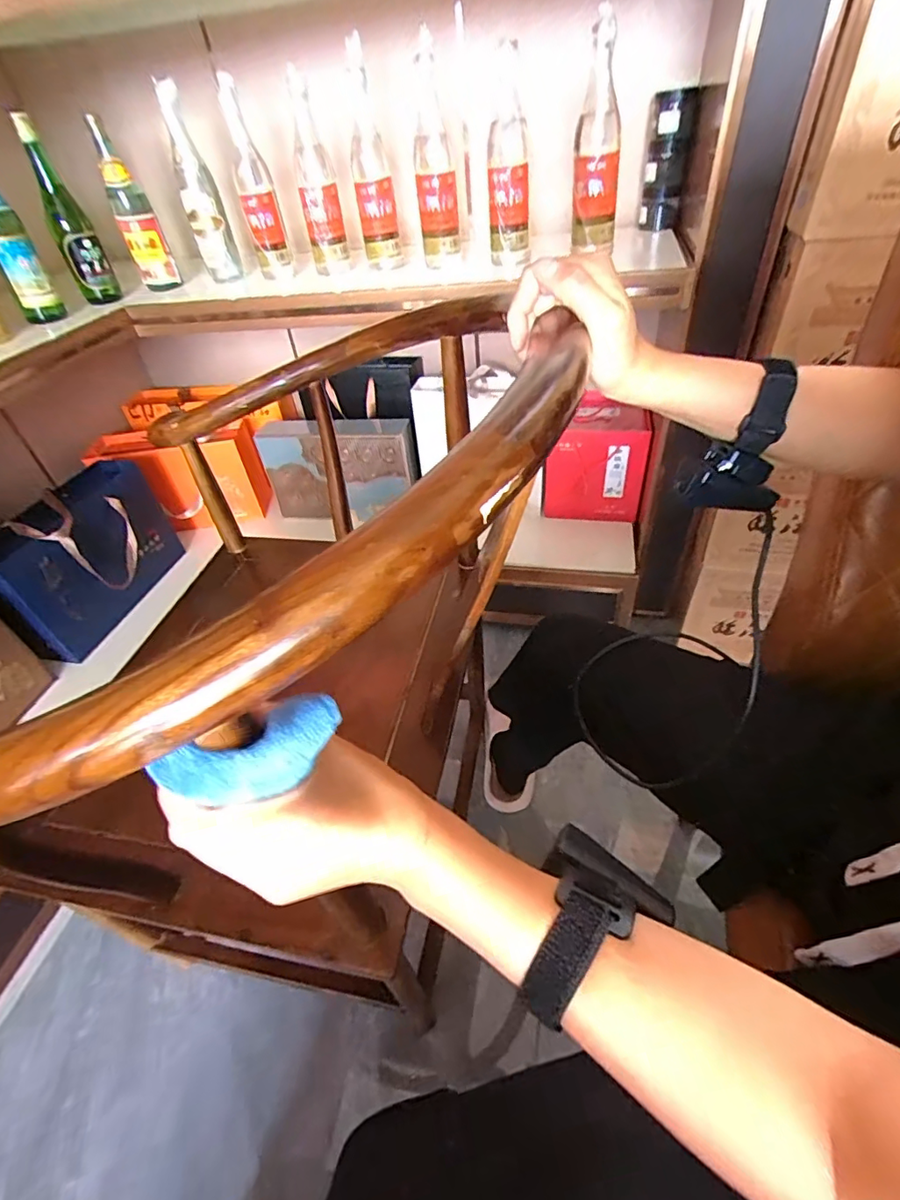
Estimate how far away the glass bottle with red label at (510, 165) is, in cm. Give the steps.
Endpoints: (503, 39), (511, 266)
True span ≈ 36.0 cm
Span in pixels = sqrt((511 - 503)^2 + (266 - 39)^2) = 227 px
Focal length ≈ 520 px
Distance = focal length * true span / span in pixels = 520 * 36.0 / 227 = 82.5 cm
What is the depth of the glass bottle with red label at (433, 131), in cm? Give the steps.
Endpoints: (420, 24), (444, 265)
True span ≈ 39.7 cm
Span in pixels = sqrt((444 - 420)^2 + (265 - 24)^2) = 242 px
Distance = focal length * true span / span in pixels = 520 * 39.7 / 242 = 85.3 cm
